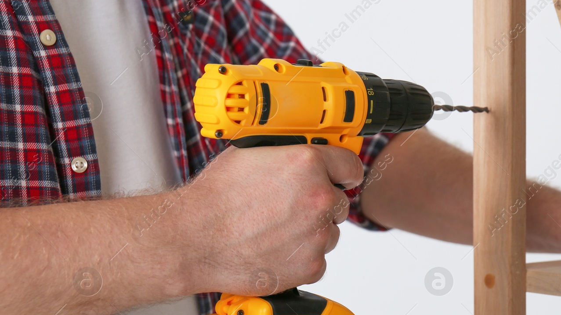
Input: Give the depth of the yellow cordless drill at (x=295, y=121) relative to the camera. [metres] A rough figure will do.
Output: Relative to the camera, the yellow cordless drill at (x=295, y=121) sits at a depth of 0.60 metres.
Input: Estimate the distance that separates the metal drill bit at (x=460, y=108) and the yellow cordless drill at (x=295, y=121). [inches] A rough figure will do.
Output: Straight-line distance, the metal drill bit at (x=460, y=108) to the yellow cordless drill at (x=295, y=121): 4 inches.
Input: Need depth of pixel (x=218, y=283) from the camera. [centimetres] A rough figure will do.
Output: Looking through the camera, pixel (x=218, y=283) is about 60 centimetres away.
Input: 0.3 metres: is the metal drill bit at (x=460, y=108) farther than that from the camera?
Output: Yep
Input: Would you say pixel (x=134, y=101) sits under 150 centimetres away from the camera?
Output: Yep
